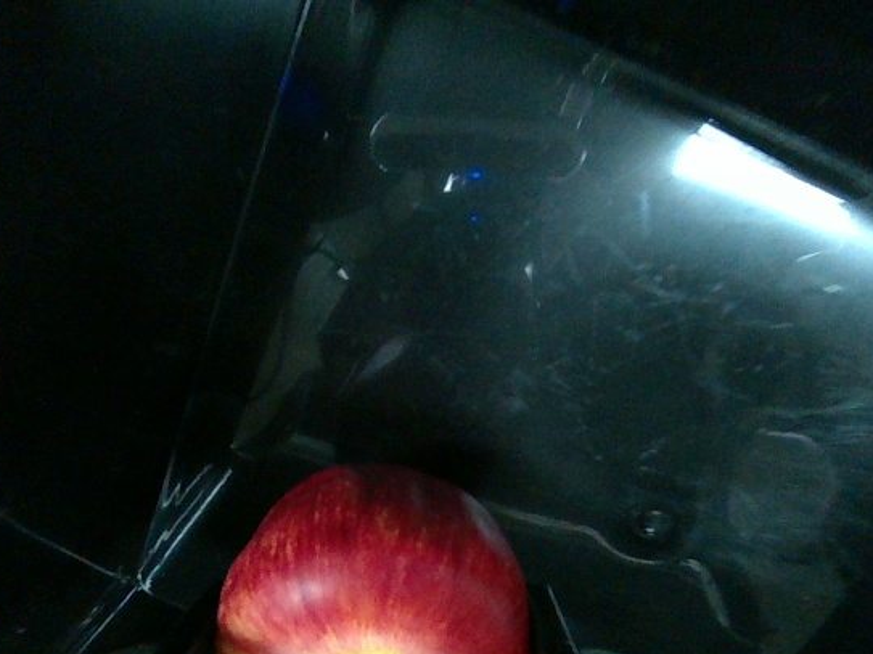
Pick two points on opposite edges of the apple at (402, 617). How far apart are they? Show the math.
Actual span: about 6.6 cm
Endpoints: (217, 617), (528, 617)
Apparent span = 528 - 217 = 311 px
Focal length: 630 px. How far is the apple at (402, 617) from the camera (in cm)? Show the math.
Depth = focal length * actual span / apparent span = 630 * 6.6 / 311 = 13.4 cm
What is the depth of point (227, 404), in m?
0.20
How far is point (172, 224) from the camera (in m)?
0.14
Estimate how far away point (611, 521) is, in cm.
19.5
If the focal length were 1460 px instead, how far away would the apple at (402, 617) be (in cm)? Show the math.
Depth = focal length * actual span / apparent span = 1460 * 6.6 / 311 = 31.0 cm
